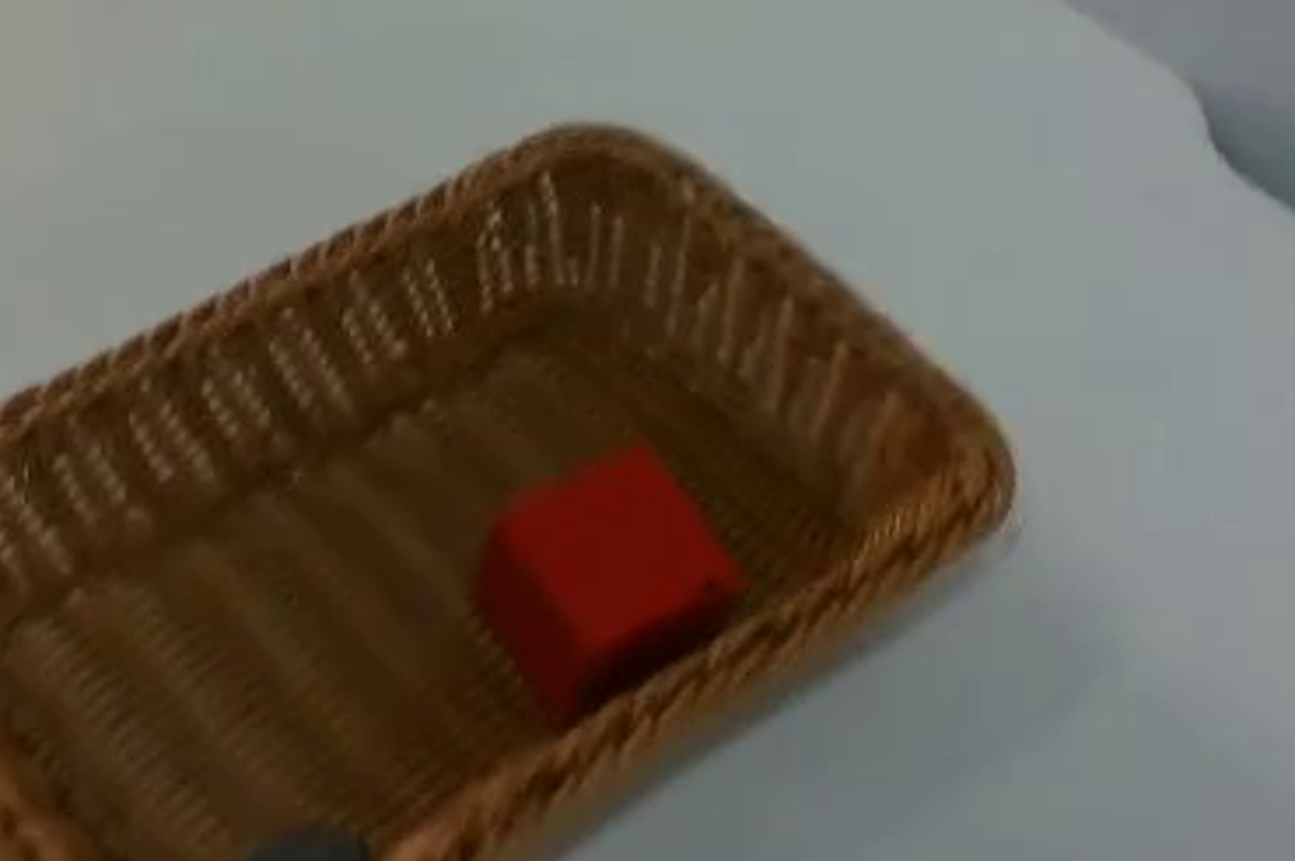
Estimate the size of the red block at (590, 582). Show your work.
Real span ~ 6.6 cm
Edge pixels: (502, 641), (697, 511)
Span in the image = sqrt((697 - 502)**2 + (641 - 511)**2) = 234 px
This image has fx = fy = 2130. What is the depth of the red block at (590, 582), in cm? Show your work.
Distance from the camera = focal length * real span / span in the image = 2130 * 6.6 / 234 = 60.1 cm
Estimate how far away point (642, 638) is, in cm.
55.4
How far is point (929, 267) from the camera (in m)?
0.736
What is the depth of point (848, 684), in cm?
61.6
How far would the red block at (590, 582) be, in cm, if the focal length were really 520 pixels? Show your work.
Distance from the camera = focal length * real span / span in the image = 520 * 6.6 / 234 = 14.7 cm
